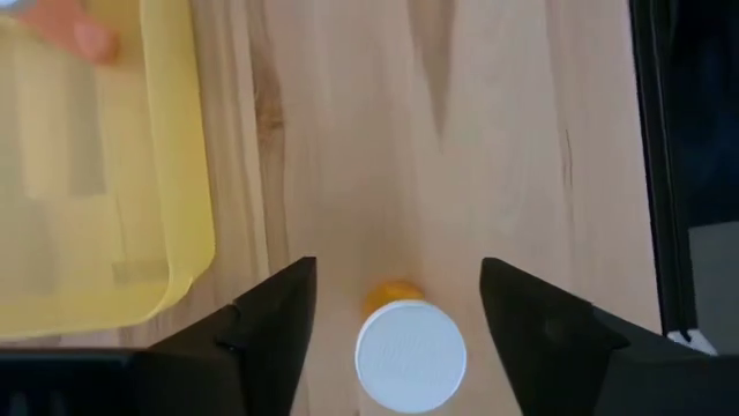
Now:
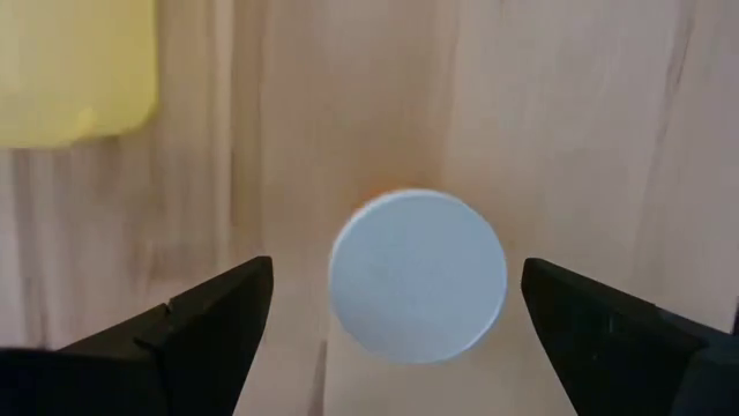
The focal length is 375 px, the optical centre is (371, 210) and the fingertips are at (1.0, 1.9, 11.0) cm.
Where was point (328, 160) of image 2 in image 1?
[342, 273]
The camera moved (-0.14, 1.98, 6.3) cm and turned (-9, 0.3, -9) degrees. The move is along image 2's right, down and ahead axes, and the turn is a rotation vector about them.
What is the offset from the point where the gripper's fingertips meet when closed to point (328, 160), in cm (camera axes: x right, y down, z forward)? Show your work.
Match in image 1: (342, 273)
Lens distortion: small
Corrected for the turn = (342, 273) rotated by (9, -0.3, 9) degrees = (336, 208)
Shift in y = 208 - 160 = 48 px
Pixels from centre = 208 - 210 = -2 px
Depth = (focal length * move down - pixels from centre * move ahead) / shift = (375 * 1.98 - (-2) * 6.3) / 48 = (742.5 - (-12.6)) / 48 = 755.1 / 48 = 15.7 cm
Right of the camera = (x - centre x) * depth / focal length = (328 - 371) * 15.7 / 375 = -1.8 cm
Down from the camera = (y - centre y) * depth / focal length = (160 - 210) * 15.7 / 375 = -2.1 cm
From the fingertips = (right, down, depth) - fingertips = (-1.8, -2.1, 15.7) - (1.0, 1.9, 11.0) = (-2.8, -4.0, 4.7) cm
Is that point where the fingertips would close? no
